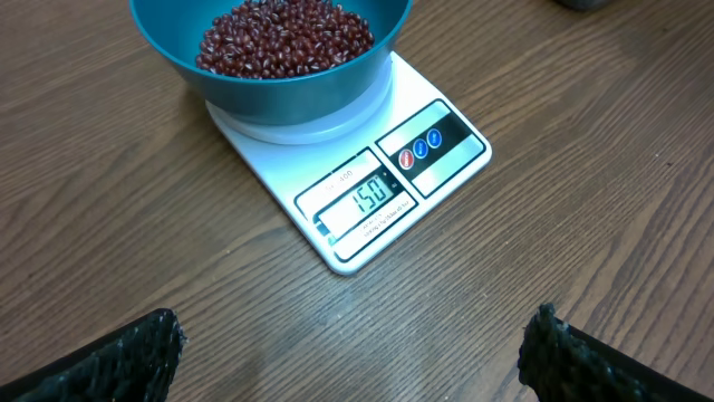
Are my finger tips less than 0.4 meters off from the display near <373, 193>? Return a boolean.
True
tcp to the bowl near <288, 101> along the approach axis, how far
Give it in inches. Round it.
5 inches.
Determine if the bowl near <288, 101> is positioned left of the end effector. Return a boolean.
True
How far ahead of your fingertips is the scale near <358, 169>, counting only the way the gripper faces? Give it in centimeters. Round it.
17 centimeters.
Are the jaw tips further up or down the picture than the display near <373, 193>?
Down.
